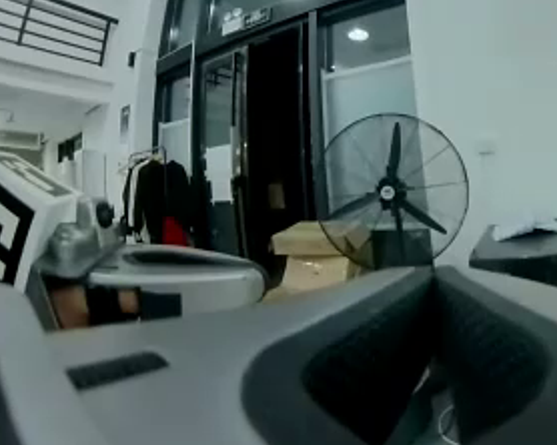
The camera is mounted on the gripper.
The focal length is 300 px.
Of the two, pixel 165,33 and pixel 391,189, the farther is pixel 165,33.
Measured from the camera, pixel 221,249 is 3.45 meters away.
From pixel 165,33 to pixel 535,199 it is 4.83 meters.
